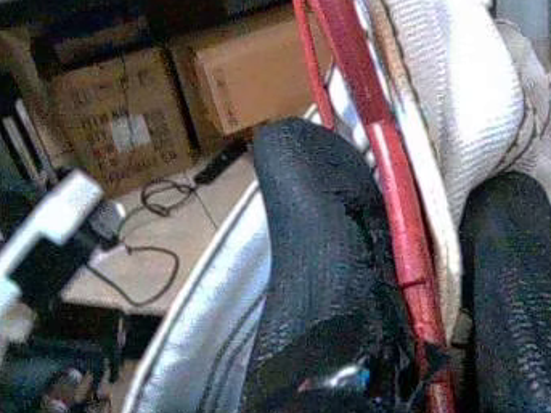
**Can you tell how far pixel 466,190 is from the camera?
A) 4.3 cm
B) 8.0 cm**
B)

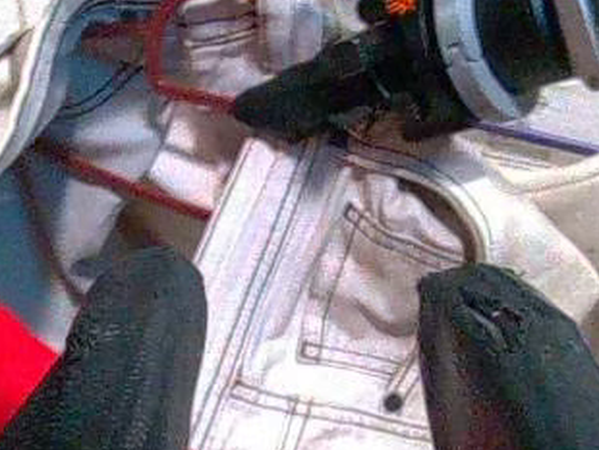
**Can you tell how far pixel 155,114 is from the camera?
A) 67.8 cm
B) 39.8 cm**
B)

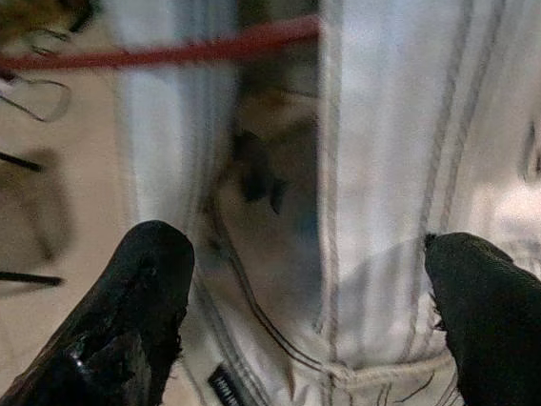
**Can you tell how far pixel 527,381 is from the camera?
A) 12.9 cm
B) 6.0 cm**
B)

